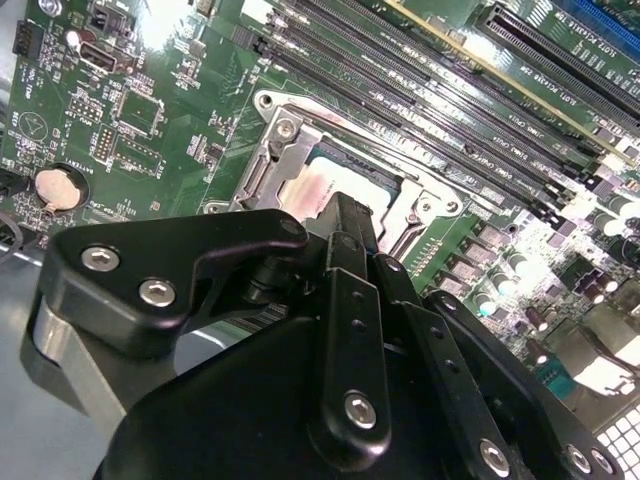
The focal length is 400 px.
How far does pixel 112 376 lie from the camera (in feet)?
0.210

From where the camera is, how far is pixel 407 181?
0.567 ft

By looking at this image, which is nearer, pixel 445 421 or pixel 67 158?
pixel 445 421

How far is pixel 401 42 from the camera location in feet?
0.501

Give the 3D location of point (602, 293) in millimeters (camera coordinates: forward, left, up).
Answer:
(189, -137, -27)

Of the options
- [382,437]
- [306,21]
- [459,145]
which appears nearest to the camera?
[382,437]

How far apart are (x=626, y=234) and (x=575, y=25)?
3.95 inches

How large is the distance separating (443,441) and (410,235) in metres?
0.124

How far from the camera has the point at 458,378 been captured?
0.081 m

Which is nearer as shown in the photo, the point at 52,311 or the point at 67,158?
the point at 52,311

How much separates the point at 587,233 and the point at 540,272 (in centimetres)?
2.8

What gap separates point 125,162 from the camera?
179 millimetres

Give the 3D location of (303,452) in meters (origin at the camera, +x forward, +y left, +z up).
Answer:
(0.059, 0.002, -0.032)

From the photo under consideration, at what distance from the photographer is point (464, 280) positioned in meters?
0.199

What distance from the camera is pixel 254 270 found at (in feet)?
0.346

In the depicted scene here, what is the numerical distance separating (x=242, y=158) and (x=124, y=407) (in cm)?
13.1

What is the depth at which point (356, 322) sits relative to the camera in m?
0.084

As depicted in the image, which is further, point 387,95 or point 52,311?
point 387,95

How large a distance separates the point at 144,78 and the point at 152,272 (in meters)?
0.122

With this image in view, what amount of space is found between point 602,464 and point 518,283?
0.131m

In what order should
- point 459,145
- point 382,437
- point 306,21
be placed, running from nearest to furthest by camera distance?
point 382,437
point 306,21
point 459,145

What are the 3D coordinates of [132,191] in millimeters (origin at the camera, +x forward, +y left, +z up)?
(185, 87, 22)

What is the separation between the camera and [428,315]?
0.099 metres
